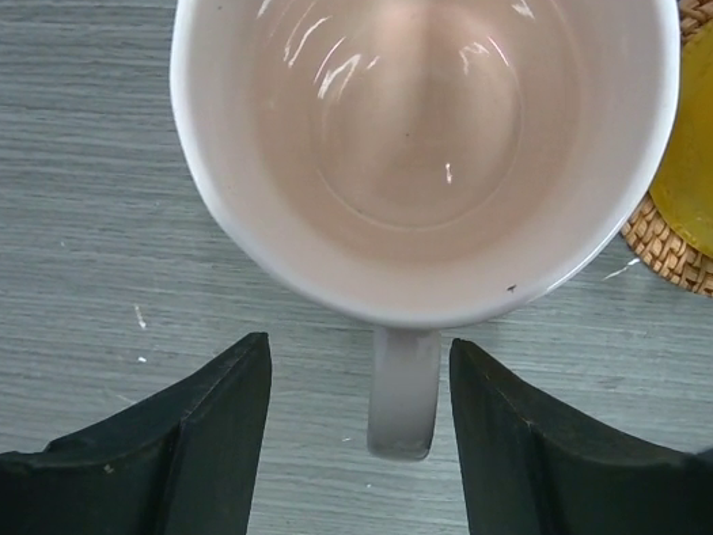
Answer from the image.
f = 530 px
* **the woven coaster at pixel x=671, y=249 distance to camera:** 7.1 in
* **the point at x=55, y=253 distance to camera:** 8.1 in
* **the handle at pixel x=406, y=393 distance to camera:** 4.4 in
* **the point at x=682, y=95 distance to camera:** 5.7 in
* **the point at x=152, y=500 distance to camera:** 2.7 in
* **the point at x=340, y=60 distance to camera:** 5.3 in
